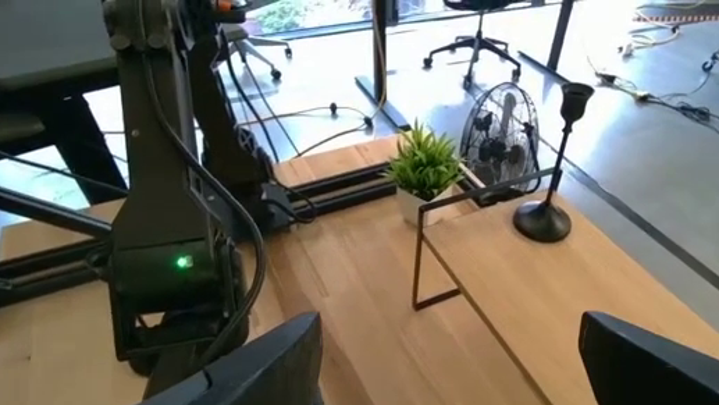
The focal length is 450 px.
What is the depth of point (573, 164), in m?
2.491
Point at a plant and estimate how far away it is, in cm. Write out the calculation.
Location: (423, 173)
Opposite edges: (398, 150), (458, 179)
Span in pixels = sqrt((458 - 398)^2 + (179 - 150)^2) = 67 px
Real span: about 10.3 cm
Depth = focal length * real span / span in pixels = 450 * 10.3 / 67 = 69.2 cm
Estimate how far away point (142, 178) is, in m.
0.310
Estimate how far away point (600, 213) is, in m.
2.193
